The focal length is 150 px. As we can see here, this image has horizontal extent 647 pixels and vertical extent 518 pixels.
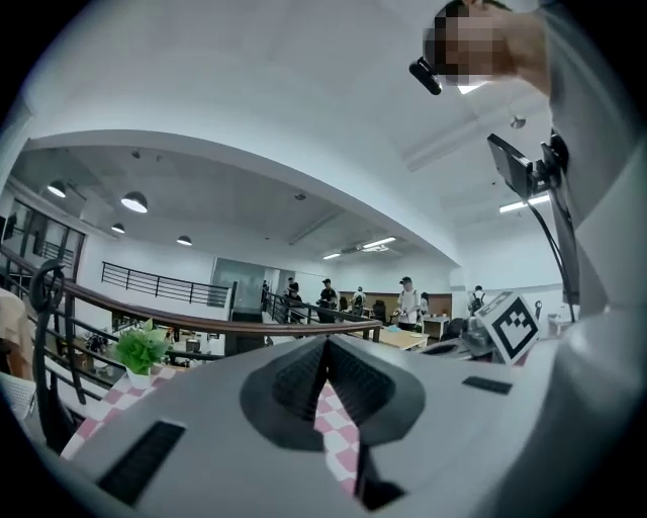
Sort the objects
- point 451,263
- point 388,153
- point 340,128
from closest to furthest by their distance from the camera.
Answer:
point 340,128 → point 388,153 → point 451,263

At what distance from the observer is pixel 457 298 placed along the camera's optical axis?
3216 millimetres

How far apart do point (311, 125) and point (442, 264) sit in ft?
15.547

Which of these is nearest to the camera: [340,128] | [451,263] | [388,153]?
[340,128]

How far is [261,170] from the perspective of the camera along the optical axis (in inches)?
43.00

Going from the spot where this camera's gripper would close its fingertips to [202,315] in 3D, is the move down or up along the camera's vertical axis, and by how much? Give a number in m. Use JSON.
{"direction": "down", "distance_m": 2.058}

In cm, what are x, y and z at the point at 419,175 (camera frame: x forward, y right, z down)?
(234.9, 177.7, -158.4)

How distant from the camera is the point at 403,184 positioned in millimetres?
2015

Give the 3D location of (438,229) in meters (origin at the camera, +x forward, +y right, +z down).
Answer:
(2.528, 2.231, -0.612)

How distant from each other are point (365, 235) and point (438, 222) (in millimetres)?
2739

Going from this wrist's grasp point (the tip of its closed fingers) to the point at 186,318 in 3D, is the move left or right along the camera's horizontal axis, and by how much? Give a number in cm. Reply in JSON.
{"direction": "left", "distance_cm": 80.3}

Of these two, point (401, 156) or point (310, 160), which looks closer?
point (310, 160)

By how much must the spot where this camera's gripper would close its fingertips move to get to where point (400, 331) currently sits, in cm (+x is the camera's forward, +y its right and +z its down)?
(189.5, 114.0, 99.8)

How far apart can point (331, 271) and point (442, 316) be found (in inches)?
182.27

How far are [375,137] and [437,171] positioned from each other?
1.365 meters

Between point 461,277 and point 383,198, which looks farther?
point 461,277

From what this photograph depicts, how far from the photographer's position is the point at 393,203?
175.9cm

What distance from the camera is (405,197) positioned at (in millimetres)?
1976

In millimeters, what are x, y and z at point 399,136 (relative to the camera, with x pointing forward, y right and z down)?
(1834, 1187, -1938)

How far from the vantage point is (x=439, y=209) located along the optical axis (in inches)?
107.74

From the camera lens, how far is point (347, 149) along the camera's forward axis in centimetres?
146.8

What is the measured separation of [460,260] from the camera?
10.361ft

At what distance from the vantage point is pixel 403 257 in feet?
16.256

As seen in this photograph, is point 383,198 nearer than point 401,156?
Yes

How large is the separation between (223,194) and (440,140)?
4.841 metres

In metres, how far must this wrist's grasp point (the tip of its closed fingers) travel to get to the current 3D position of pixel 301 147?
1.504

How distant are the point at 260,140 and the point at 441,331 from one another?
5.009 meters
